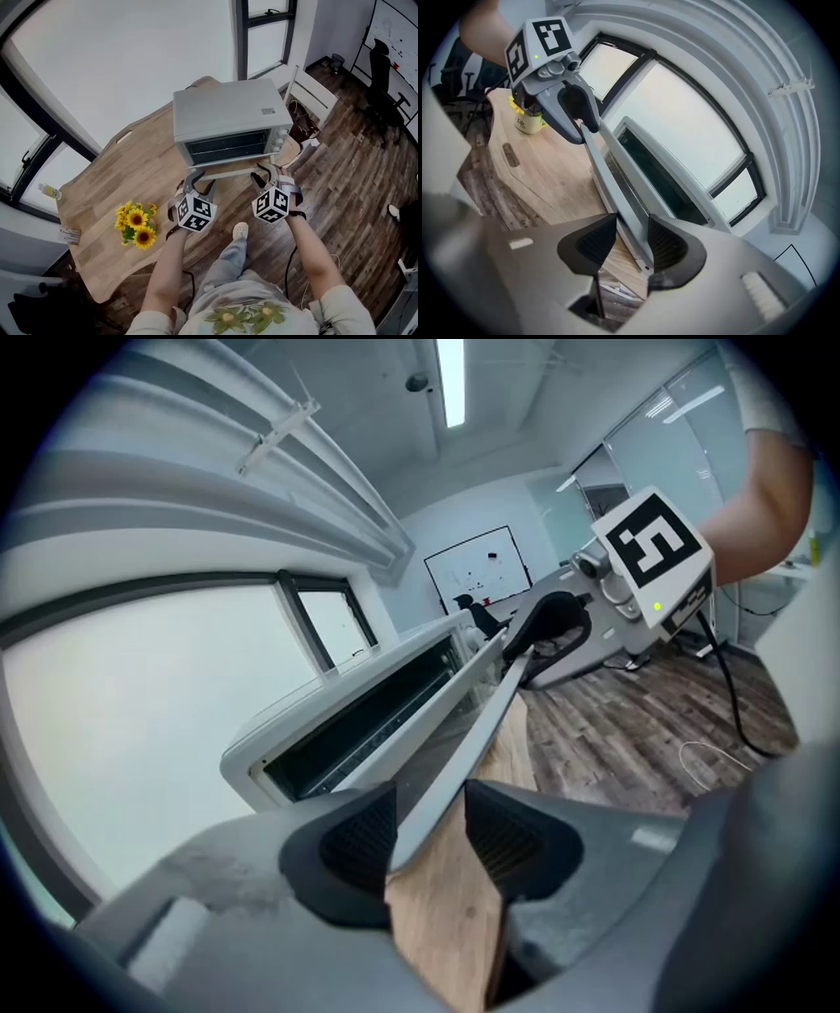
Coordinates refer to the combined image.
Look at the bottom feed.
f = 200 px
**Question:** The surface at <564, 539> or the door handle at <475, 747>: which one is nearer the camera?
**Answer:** The door handle at <475, 747>.

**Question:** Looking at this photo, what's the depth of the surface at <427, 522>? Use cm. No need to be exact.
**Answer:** About 227cm.

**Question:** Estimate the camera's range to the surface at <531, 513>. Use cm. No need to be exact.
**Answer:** About 195cm.

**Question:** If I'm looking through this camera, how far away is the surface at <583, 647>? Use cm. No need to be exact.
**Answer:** About 14cm.

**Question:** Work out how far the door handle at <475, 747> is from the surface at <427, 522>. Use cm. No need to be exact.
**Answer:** About 306cm.

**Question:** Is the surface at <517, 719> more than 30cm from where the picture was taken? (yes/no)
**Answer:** Yes.

